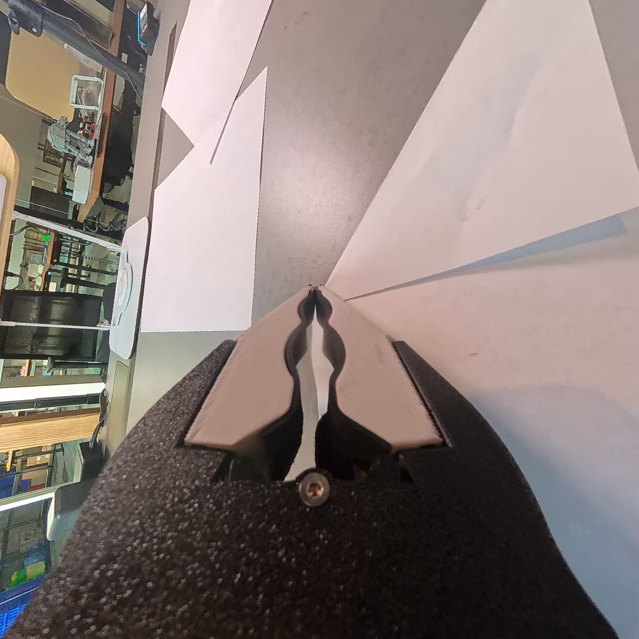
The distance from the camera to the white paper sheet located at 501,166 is 9.8 cm.
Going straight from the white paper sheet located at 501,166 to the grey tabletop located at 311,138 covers 12.1 cm.
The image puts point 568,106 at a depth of 8.7 cm.
